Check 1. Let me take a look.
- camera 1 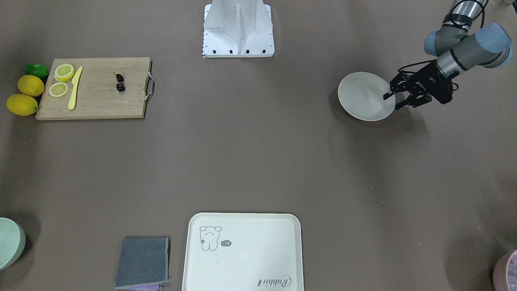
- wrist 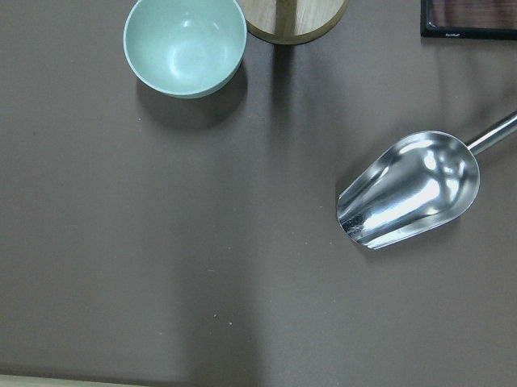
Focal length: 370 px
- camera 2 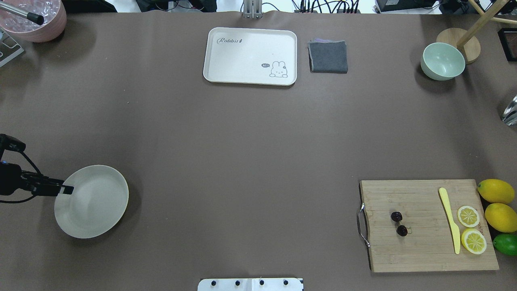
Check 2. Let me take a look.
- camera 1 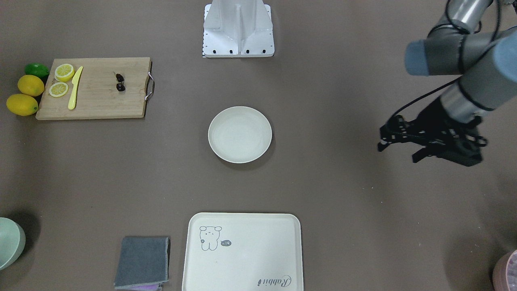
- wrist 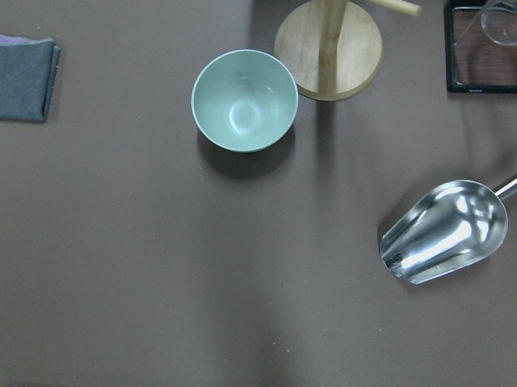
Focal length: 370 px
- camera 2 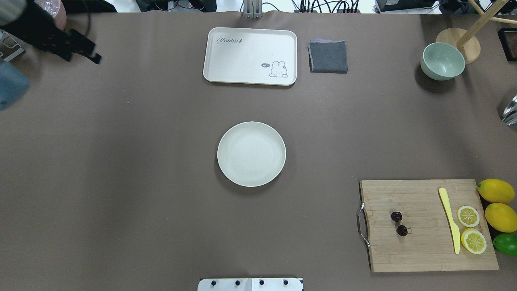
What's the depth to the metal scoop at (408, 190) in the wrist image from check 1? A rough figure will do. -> Roughly 0.40 metres from the viewpoint.
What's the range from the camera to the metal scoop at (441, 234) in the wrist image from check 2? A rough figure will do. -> I'd estimate 0.45 metres.
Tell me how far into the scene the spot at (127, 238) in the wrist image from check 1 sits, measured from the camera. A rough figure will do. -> The camera is 0.43 metres from the spot at (127, 238) in the wrist image from check 1.
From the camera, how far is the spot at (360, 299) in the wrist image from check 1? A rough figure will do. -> Its depth is about 0.41 metres.
